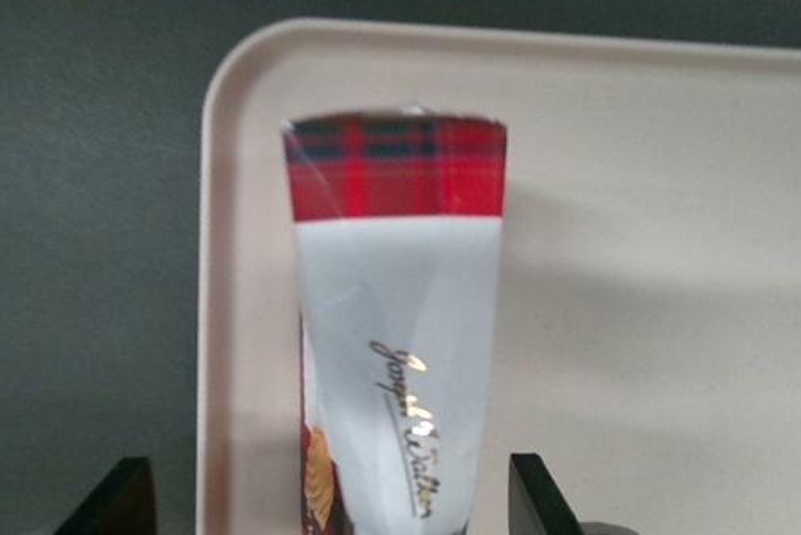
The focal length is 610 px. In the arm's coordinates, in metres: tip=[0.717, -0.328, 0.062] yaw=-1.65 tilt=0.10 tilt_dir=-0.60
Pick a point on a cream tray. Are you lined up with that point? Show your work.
Cream tray: at (650, 194)
Where the gripper would land: (326, 461)
Gap right in the picture ≈ 0.115 m
Gap up in the picture ≈ 0.071 m
Picture right, in the arm's axes = (cos(yaw), sin(yaw)) = (cos(-1.65), sin(-1.65)) = (-0.079, -0.997)
Picture up, in the arm's axes = (-sin(yaw), cos(yaw)) = (0.997, -0.079)
Move = gap right · picture right + gap up · picture up = 0.115 · (-0.079, -0.997) + 0.071 · (0.997, -0.079) = (0.062, -0.120) m
Target = tip + move = (0.717, -0.328) + (0.062, -0.120) = (0.779, -0.448) m
Length of the move = √(0.062² + (-0.120)²) = 0.135 m
Lined up (within 0.02 m)? 0.135 ≥ 0.02, so no
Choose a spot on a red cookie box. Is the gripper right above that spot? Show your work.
Red cookie box: at (399, 352)
Where the gripper would land: (326, 461)
Gap right in the picture ≈ 0.015 m
Gap up in the picture ≈ 0.040 m
Picture right, in the arm's axes = (cos(yaw), sin(yaw)) = (cos(-1.65), sin(-1.65)) = (-0.079, -0.997)
Picture up, in the arm's axes = (-sin(yaw), cos(yaw)) = (0.997, -0.079)
Move = gap right · picture right + gap up · picture up = 0.015 · (-0.079, -0.997) + 0.040 · (0.997, -0.079) = (0.039, -0.018) m
Target = tip + move = (0.717, -0.328) + (0.039, -0.018) = (0.756, -0.346) m
Length of the move = √(0.039² + (-0.018)²) = 0.043 m
Lined up (within 0.02 m)? 0.043 ≥ 0.02, so no
